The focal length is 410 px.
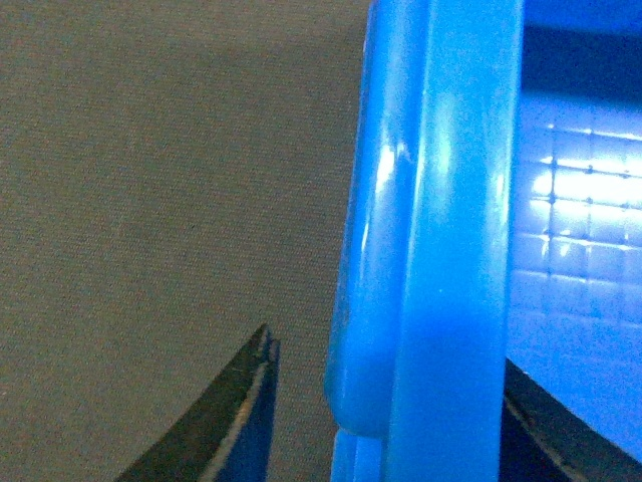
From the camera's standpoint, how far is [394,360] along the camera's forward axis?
0.06 m

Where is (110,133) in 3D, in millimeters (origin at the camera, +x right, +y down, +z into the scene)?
(-129, -69, 236)

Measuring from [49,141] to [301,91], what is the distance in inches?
5.88

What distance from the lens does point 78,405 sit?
8.27 inches

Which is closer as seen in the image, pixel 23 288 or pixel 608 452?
pixel 608 452

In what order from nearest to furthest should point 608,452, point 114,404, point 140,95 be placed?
point 608,452 < point 114,404 < point 140,95

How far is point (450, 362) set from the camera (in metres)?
0.06

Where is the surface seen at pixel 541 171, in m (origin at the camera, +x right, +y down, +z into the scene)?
(0.117, -0.044, 0.226)

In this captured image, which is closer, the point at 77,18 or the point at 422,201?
the point at 422,201

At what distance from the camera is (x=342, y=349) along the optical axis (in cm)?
7.3

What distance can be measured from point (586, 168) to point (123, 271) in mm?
265

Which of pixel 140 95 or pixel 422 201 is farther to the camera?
pixel 140 95

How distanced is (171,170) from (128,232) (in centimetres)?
4.2

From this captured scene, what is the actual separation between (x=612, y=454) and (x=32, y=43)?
329mm

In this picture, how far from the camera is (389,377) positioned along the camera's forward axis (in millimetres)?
67

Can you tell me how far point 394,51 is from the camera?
7.1 cm

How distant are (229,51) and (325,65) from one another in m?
0.06

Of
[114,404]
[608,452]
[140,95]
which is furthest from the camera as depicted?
[140,95]

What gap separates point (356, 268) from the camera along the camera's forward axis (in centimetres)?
7.0

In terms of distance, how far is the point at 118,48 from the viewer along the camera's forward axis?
0.806ft

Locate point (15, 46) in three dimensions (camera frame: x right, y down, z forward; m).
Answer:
(-0.190, -0.123, 0.244)

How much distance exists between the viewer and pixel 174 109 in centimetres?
24.0

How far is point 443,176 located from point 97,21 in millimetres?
278
